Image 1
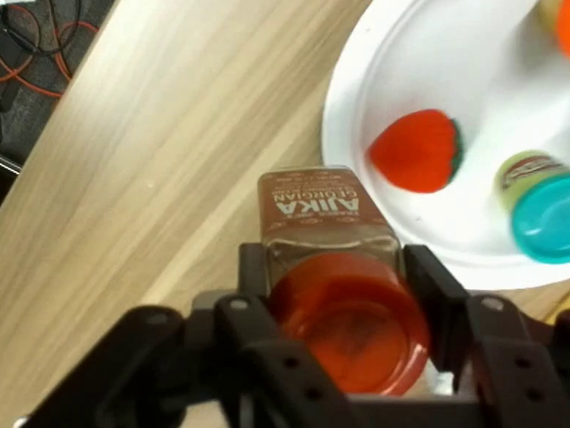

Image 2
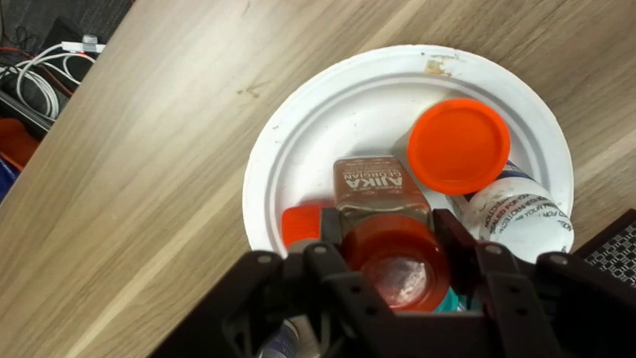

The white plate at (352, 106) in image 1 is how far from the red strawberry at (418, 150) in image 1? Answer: 47 mm
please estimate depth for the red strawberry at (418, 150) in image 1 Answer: 301 mm
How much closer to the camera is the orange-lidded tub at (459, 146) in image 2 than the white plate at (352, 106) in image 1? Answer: 99 mm
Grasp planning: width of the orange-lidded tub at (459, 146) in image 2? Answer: 50 mm
